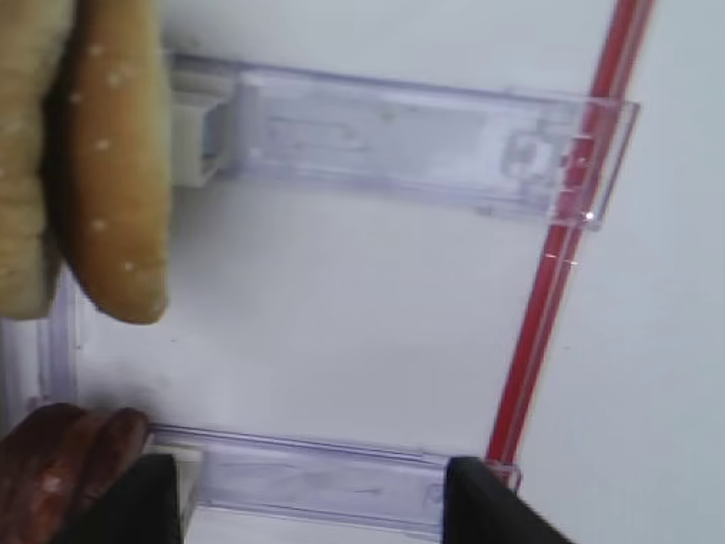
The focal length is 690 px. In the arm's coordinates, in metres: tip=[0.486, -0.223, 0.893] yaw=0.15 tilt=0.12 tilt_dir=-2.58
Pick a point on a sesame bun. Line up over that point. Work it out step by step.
Sesame bun: pixel (2, 43)
Where the gripper would land: (351, 265)
Gap right in the picture: about -0.062 m
Gap up in the picture: about 0.071 m
Picture right, in the arm's axes = (cos(yaw), sin(yaw)) = (cos(0.15), sin(0.15)) = (0.989, 0.149)
Picture up, in the arm's axes = (-sin(yaw), cos(yaw)) = (-0.149, 0.989)
Move = gap right * picture right + gap up * picture up = -0.062 * (0.989, 0.149) + 0.071 * (-0.149, 0.989) = (-0.072, 0.061) m
Goal = tip + move = (0.486, -0.223) + (-0.072, 0.061) = (0.414, -0.162) m
Distance to move = sqrt((-0.072)^2 + 0.061^2) = 0.094 m
Lined up before moving (within 0.02 m)? 0.094 >= 0.02, so no
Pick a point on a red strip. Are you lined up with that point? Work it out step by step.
Red strip: pixel (513, 411)
Where the gripper would land: (351, 265)
Gap right in the picture: about 0.060 m
Gap up in the picture: about -0.055 m
Picture right, in the arm's axes = (cos(yaw), sin(yaw)) = (cos(0.15), sin(0.15)) = (0.989, 0.149)
Picture up, in the arm's axes = (-sin(yaw), cos(yaw)) = (-0.149, 0.989)
Move = gap right * picture right + gap up * picture up = 0.060 * (0.989, 0.149) + (-0.055) * (-0.149, 0.989) = (0.068, -0.045) m
Goal = tip + move = (0.486, -0.223) + (0.068, -0.045) = (0.554, -0.268) m
Distance to move = sqrt(0.068^2 + (-0.045)^2) = 0.082 m
Lined up (within 0.02 m)? 0.082 >= 0.02, so no
